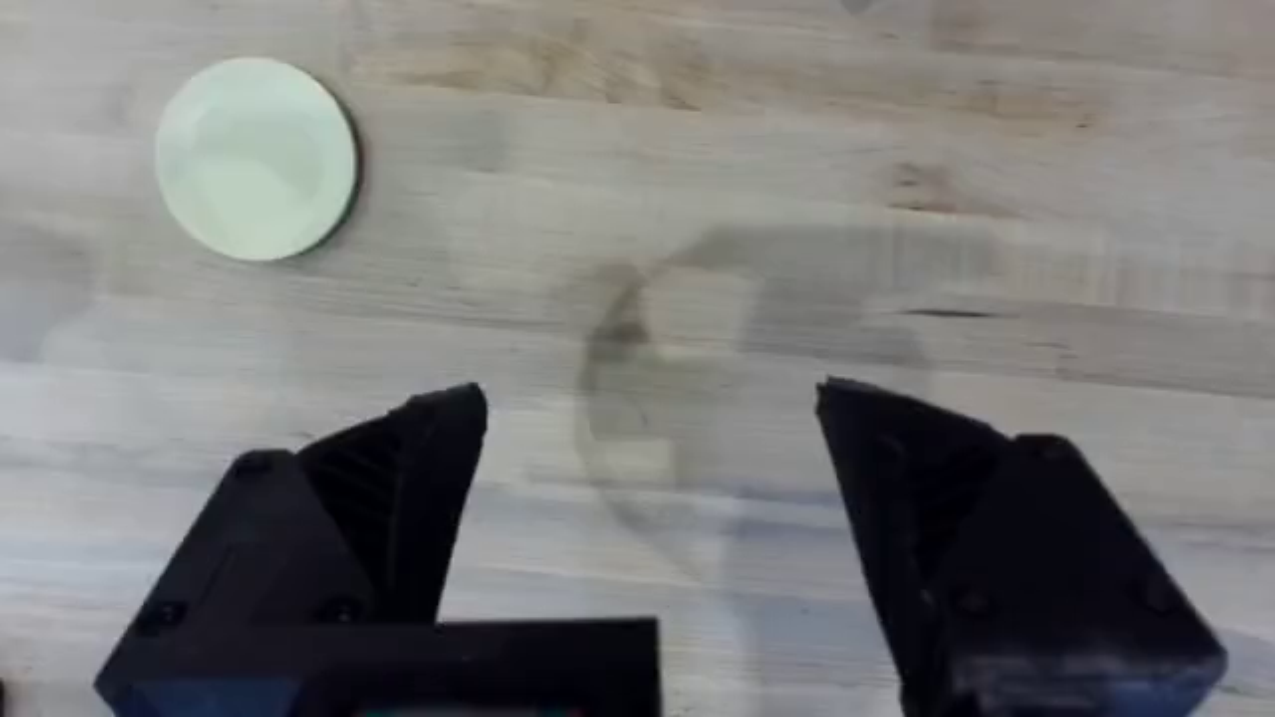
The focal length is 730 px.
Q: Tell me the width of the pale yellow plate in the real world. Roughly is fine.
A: 117 millimeters
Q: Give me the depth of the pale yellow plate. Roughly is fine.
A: 421 millimeters
